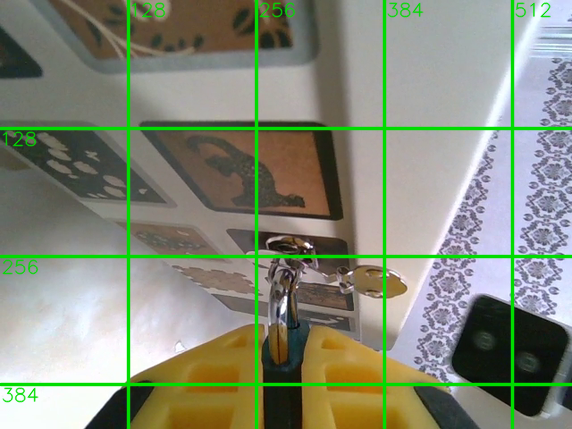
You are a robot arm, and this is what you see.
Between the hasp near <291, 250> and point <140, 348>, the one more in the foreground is the hasp near <291, 250>.
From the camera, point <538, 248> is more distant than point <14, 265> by 0.521 m.
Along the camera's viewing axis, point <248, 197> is 0.075 m out.
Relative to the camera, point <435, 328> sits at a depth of 0.647 m.
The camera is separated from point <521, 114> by 0.653 m.
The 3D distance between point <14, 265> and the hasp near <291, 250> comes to 0.076 m.
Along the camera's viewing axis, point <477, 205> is 0.656 m out.
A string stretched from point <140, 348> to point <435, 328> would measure 0.623 m.
